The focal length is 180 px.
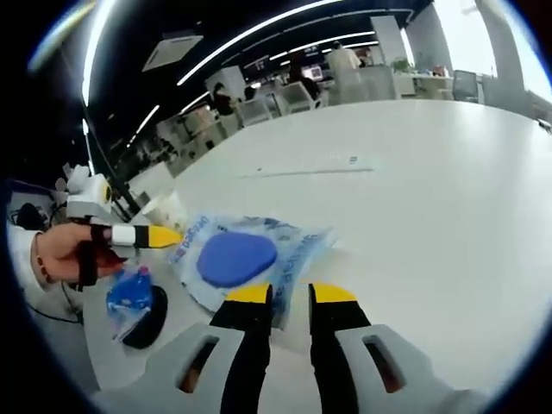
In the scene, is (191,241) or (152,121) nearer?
(191,241)

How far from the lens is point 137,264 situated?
25.1cm

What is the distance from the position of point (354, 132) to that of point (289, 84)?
87.97 inches

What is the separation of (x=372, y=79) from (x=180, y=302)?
5.044 feet

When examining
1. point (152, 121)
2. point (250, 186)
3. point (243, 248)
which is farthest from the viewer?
point (152, 121)

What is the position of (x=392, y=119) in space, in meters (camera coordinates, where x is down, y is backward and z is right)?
(-0.226, -0.403, 0.293)

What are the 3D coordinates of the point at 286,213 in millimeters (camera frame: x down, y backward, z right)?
(16, -242, 2)

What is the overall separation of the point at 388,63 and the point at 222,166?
5.54 meters

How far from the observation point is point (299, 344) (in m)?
0.11

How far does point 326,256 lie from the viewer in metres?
0.17

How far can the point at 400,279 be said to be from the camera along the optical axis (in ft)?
0.39

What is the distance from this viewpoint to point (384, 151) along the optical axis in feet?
0.93

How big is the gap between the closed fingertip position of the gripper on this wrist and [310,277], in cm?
3.3

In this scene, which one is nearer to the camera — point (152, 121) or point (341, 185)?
point (341, 185)

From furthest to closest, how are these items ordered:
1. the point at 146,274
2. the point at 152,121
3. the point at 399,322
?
the point at 152,121, the point at 146,274, the point at 399,322

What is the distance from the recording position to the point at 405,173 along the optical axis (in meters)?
0.22

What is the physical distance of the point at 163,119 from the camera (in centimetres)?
408.1

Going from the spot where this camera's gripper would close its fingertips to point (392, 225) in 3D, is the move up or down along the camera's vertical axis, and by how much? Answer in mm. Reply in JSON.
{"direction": "up", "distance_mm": 31}

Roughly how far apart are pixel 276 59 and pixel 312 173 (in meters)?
5.20

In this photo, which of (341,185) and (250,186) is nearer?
(341,185)

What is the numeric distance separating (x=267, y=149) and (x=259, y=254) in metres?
0.38

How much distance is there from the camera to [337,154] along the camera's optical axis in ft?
1.08

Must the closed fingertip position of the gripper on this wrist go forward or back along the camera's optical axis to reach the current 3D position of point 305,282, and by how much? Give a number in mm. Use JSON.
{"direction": "forward", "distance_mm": 25}

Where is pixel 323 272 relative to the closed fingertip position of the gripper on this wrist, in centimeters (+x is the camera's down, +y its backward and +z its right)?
(0.9, -2.7, 2.4)

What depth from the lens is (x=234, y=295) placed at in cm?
8.2

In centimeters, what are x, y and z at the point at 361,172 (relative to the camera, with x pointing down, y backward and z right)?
(-4.3, -25.6, 11.5)

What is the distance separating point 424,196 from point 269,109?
2.90 meters
